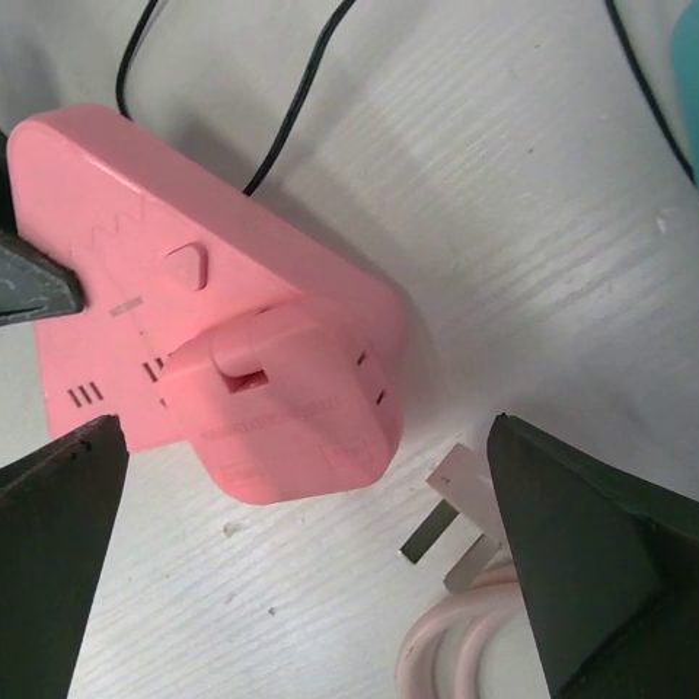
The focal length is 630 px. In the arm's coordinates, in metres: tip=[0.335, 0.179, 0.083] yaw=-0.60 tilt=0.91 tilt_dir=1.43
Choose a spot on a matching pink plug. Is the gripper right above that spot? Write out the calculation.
Matching pink plug: pixel (280, 386)
Where the gripper would land: (349, 415)
Gap right in the picture ≈ -0.019 m
Gap up in the picture ≈ 0.006 m
Picture right, in the arm's axes = (cos(yaw), sin(yaw)) = (cos(-0.60), sin(-0.60)) = (0.825, -0.565)
Picture up, in the arm's axes = (-sin(yaw), cos(yaw)) = (0.565, 0.825)
Move = gap right · picture right + gap up · picture up = -0.019 · (0.825, -0.565) + 0.006 · (0.565, 0.825) = (-0.012, 0.016) m
Target = tip + move = (0.335, 0.179) + (-0.012, 0.016) = (0.323, 0.195) m
Distance to move = √((-0.012)² + 0.016²) = 0.02000 m
Lined up (within 0.02 m)? 0.02000 ≥ 0.02, so no
